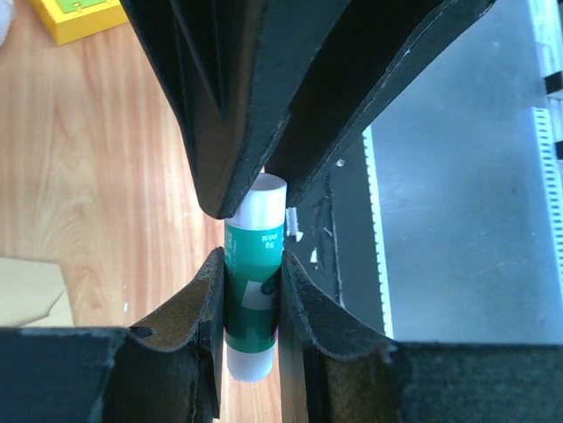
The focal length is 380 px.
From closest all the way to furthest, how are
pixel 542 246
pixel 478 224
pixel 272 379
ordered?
pixel 272 379, pixel 478 224, pixel 542 246

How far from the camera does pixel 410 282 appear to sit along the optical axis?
44.3 cm

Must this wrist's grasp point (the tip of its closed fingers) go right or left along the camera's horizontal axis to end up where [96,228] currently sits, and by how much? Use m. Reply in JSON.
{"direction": "left", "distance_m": 0.137}

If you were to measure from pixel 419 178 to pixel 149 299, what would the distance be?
0.342 meters

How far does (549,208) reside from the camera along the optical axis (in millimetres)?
602

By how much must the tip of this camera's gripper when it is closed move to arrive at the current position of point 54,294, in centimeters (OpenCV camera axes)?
(-15.8, 4.3, 12.3)

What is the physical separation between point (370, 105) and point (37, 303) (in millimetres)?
280

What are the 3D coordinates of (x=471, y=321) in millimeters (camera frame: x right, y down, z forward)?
(234, 136, 482)

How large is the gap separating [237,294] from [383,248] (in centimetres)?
33.5

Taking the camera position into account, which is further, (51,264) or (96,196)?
(96,196)

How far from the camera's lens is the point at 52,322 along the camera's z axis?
268mm

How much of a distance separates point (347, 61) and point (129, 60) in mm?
293

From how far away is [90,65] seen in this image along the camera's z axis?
308 millimetres

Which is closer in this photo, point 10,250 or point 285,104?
point 285,104

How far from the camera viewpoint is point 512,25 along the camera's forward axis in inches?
24.41

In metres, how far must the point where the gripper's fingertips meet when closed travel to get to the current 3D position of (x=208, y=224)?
0.198

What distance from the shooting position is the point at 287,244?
375mm

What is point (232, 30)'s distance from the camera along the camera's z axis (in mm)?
69

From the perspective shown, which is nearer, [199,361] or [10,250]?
[199,361]

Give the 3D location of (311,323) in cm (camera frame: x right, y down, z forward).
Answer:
(0.6, 2.4, 8.1)

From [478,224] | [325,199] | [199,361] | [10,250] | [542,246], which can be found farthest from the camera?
[542,246]

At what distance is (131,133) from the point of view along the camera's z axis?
0.317 m

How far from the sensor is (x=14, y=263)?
26.2cm

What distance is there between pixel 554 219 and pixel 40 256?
0.683 meters

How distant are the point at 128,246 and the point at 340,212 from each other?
216mm

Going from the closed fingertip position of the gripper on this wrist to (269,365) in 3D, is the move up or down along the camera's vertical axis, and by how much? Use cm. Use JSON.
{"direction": "down", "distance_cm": 3.6}

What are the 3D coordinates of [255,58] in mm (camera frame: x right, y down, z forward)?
(-4, -25, 62)
